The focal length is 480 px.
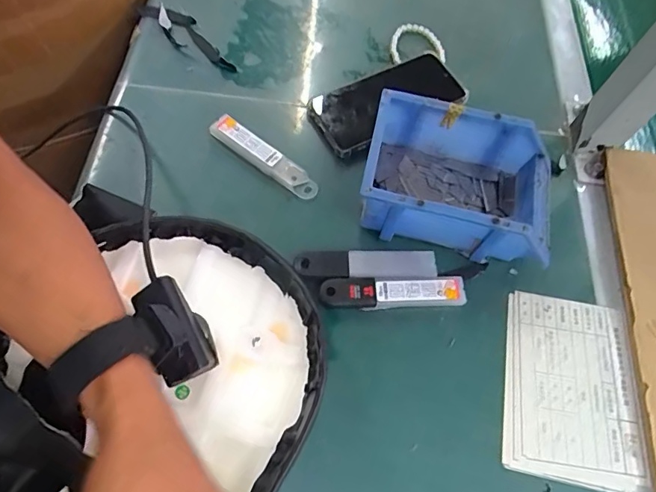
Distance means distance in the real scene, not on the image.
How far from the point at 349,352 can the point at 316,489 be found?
0.10 m

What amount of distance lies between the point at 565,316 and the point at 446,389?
13.5 centimetres

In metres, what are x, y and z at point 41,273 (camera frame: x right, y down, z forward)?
(-0.167, 0.016, 0.280)

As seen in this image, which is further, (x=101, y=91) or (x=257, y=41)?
(x=101, y=91)

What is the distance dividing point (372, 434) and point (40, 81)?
0.57 metres

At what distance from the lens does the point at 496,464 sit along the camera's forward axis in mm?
379

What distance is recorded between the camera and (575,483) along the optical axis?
1.242 ft

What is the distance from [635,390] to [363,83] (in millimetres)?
388

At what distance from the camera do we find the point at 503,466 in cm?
38.0

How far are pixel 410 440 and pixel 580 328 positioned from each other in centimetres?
18.6

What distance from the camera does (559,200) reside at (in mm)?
497

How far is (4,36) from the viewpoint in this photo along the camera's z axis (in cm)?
53.7

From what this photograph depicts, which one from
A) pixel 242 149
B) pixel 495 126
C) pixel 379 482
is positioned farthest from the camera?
pixel 242 149

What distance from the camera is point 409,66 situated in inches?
20.42

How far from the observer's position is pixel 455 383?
402 millimetres

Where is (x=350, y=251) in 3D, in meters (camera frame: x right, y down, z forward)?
(0.020, 0.005, 0.435)

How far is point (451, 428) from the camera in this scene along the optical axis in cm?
38.9

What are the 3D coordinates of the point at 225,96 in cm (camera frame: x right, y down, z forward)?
(-11.2, -16.4, 51.6)

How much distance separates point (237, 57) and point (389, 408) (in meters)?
0.41

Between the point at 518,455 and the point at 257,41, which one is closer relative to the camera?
the point at 518,455

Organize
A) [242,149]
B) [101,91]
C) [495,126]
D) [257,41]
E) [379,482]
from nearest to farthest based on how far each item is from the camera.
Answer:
[379,482] → [495,126] → [242,149] → [257,41] → [101,91]

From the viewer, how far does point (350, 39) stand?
560 millimetres

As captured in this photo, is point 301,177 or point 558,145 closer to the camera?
point 301,177
